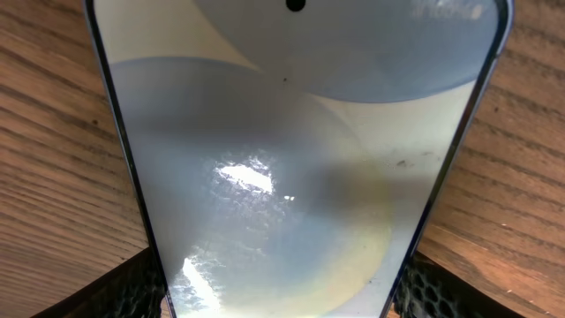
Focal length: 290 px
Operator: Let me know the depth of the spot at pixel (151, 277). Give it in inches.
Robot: Somewhere near 3.4 in.
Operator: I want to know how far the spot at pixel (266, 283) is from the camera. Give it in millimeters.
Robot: 86 mm, roughly.
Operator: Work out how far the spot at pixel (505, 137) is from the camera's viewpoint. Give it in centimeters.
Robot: The spot at pixel (505, 137) sits about 7.1 cm away.
